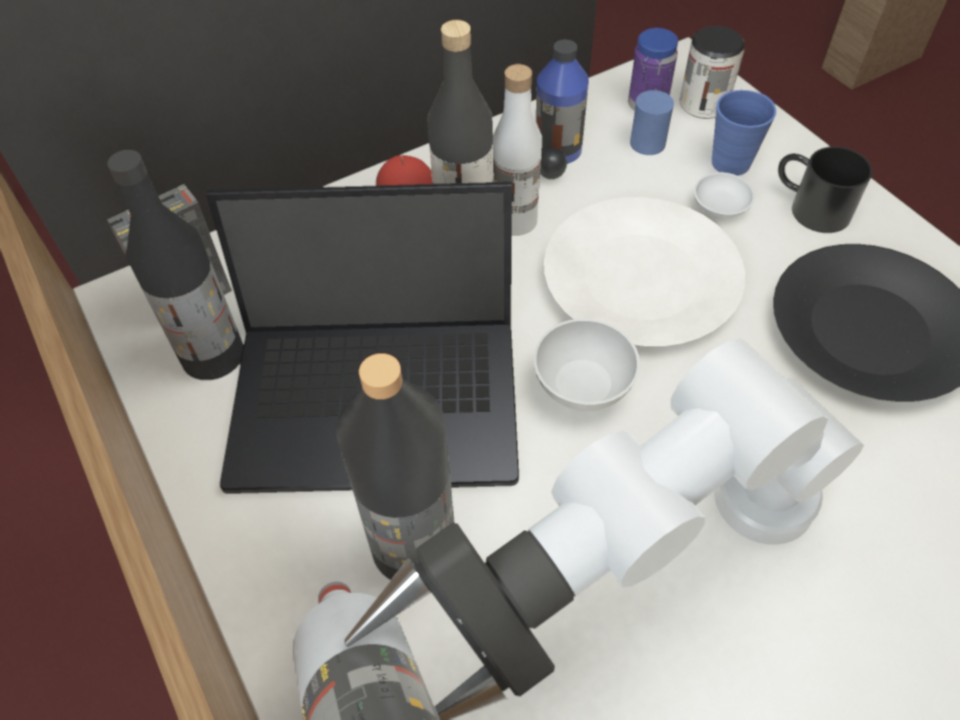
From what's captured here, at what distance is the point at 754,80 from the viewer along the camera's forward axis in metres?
2.584

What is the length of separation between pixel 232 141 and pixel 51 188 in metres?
0.277

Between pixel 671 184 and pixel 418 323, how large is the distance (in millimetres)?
424

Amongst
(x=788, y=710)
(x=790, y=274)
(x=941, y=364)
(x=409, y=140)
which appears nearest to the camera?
(x=788, y=710)

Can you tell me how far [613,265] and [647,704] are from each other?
53.7 centimetres

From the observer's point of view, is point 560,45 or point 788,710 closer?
point 788,710

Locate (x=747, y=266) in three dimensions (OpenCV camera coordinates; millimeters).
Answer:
(342, -120, 1101)

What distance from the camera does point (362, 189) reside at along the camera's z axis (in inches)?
35.50

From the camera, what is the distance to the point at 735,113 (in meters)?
1.185

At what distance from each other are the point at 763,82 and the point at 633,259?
5.761ft

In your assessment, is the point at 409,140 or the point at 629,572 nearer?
the point at 629,572

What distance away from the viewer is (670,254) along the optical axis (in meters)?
1.110

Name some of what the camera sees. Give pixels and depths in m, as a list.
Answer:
- bowl (586,364): 1.010 m
- bottle (562,101): 1.131 m

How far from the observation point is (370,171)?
1219mm

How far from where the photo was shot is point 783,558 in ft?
2.853

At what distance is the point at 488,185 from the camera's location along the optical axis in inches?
35.49

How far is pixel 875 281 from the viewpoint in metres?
1.074

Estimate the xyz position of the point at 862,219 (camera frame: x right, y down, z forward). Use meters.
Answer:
(0.509, -0.187, 1.146)
